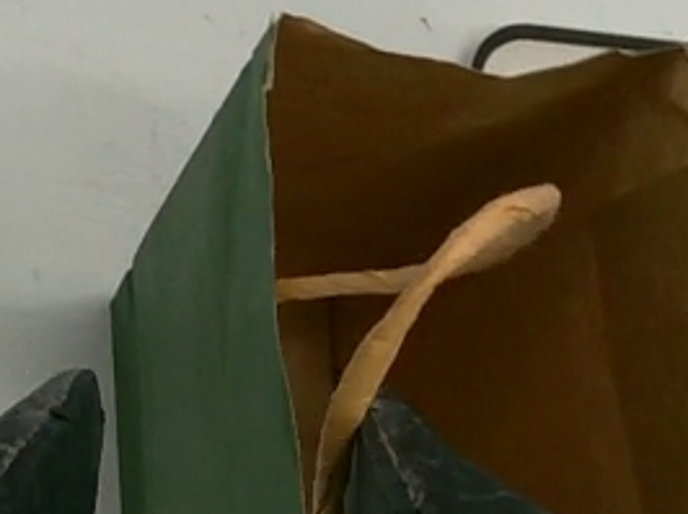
Query: Say the depth of the spot at pixel [466, 14].
Result: 0.586 metres
Query: Quick one: depth of the spot at pixel [503, 479]?
Result: 0.344 metres
Query: The spot at pixel [218, 365]: less than 0.6 metres from camera? Answer yes or no.
Result: yes
